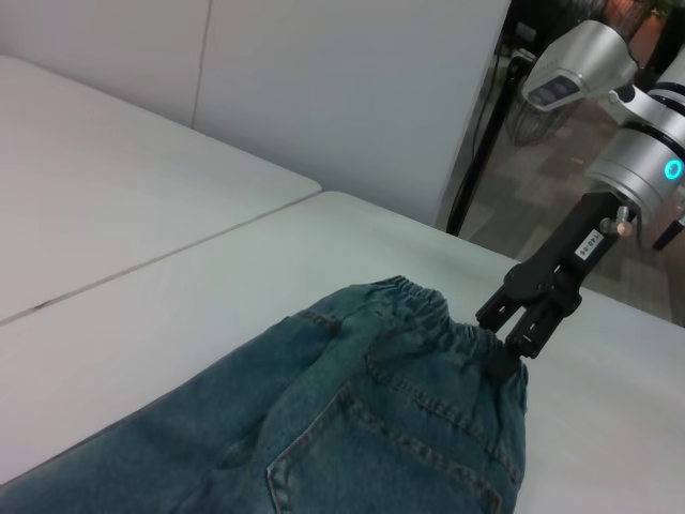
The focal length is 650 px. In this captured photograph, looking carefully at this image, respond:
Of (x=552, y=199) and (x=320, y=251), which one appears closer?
(x=320, y=251)

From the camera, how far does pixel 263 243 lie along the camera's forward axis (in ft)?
2.108

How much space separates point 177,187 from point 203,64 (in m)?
0.300

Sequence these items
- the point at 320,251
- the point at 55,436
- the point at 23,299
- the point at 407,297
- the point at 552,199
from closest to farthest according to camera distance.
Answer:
the point at 55,436, the point at 23,299, the point at 407,297, the point at 320,251, the point at 552,199

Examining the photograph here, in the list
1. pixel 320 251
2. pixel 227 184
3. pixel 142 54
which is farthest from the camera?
pixel 142 54

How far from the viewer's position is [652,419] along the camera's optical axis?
52.8 cm

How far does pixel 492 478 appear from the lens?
0.361m

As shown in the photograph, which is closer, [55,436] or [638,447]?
[55,436]

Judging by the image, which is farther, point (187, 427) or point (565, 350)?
point (565, 350)

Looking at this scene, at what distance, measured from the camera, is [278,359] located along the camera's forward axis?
428 millimetres

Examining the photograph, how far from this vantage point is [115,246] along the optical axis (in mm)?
560

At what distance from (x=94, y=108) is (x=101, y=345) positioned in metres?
0.573

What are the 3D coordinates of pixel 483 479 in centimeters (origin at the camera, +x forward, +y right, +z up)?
(35.8, 8.1, -11.9)

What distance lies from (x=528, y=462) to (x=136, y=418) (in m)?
0.253

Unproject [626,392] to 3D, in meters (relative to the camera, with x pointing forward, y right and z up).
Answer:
(0.556, 0.246, -0.112)

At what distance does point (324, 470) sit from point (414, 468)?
0.170 feet

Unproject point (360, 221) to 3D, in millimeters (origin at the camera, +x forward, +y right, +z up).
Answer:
(774, 29, 47)

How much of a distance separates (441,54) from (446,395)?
20.70 inches

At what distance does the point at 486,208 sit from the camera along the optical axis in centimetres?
331.4

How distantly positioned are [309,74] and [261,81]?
0.074 meters

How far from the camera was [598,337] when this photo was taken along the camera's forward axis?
0.642m

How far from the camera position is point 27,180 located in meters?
0.636

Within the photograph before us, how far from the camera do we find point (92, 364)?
16.24 inches
